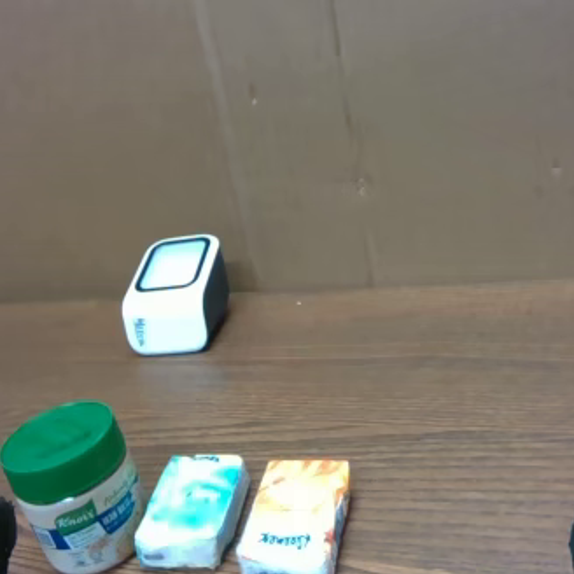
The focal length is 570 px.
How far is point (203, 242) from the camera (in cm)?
62.8
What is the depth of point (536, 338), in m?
0.49
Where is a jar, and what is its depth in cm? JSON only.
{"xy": [69, 466], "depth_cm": 30.6}
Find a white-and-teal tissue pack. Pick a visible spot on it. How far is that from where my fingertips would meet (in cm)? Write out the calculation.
Where the fingertips would meet: at (301, 521), depth: about 9.5 cm
White-and-teal tissue pack: at (186, 532), depth: about 32.3 cm
Forward = object depth - fingertip depth = 32.3 - 9.5 = 22.8 cm
Right of the fingertips: about -6.6 cm
Down from the fingertips: about 9.1 cm
Distance = sqrt(forward^2 + right^2 + down^2) = sqrt(22.8^2 + (-6.6)^2 + 9.1^2) = 25.4 cm
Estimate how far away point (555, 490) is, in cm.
33.4
